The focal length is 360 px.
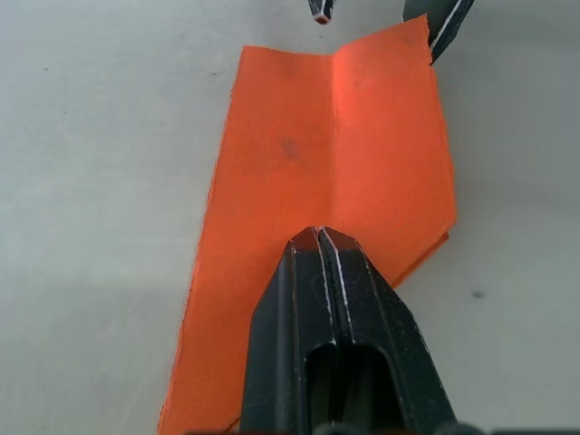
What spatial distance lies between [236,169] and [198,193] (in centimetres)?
1.4

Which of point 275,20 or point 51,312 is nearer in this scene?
point 51,312

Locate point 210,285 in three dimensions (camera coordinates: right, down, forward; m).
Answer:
(-0.021, 0.018, 0.093)

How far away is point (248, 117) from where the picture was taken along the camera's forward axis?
0.12 meters

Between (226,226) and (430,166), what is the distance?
0.204ft

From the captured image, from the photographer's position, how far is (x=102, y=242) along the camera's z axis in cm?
10.6

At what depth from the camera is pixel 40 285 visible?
0.10 m

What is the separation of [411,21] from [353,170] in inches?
2.23

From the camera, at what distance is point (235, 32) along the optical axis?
0.486ft

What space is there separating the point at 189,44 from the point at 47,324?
0.375 feet

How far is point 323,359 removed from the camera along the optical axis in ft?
0.19

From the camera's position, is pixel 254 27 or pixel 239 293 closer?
pixel 239 293

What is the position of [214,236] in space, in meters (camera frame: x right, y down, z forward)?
(-0.022, 0.006, 0.101)

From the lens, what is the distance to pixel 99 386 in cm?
8.7

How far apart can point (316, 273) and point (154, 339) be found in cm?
4.8

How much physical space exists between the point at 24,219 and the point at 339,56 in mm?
120

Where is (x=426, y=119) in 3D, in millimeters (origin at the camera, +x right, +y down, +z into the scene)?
(42, -30, 111)

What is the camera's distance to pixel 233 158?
116 mm

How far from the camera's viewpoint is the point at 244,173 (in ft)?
0.37

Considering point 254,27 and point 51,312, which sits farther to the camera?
point 254,27

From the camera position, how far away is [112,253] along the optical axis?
0.10 metres
